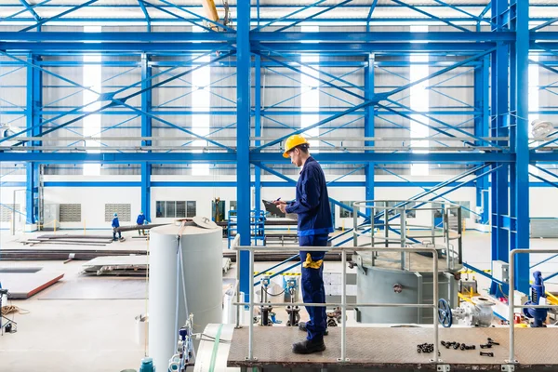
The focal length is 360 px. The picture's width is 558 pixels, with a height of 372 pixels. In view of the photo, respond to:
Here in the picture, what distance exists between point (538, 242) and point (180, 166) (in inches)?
777

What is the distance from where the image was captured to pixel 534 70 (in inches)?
798

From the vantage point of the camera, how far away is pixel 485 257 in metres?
14.4

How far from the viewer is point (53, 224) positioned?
21703mm

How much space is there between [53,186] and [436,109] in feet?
74.4

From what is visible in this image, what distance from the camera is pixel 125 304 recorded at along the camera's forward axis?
9.45 m

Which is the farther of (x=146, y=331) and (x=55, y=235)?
(x=55, y=235)

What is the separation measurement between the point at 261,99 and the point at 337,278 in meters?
12.5

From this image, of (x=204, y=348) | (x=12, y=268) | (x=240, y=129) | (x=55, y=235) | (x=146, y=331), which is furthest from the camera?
(x=55, y=235)

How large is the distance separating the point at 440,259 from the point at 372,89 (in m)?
13.9

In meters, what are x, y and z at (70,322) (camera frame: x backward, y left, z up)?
(-8.23, 4.72, -3.08)

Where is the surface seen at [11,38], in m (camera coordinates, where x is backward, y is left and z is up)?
(-8.93, 6.56, 3.62)

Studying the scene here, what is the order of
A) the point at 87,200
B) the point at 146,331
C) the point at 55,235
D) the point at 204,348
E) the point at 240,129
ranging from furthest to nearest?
the point at 87,200
the point at 55,235
the point at 240,129
the point at 146,331
the point at 204,348

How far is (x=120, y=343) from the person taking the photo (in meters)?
7.12

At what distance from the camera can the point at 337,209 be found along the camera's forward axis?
21797 millimetres

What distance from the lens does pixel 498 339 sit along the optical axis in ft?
12.0

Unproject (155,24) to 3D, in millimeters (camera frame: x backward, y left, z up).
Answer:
(-20266, 6859, 8981)

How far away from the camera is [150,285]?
510 centimetres

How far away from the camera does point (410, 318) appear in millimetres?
6160

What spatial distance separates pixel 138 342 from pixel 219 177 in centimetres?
1533

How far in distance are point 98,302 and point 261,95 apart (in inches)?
569

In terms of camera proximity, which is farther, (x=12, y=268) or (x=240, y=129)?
(x=12, y=268)

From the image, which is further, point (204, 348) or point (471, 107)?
point (471, 107)
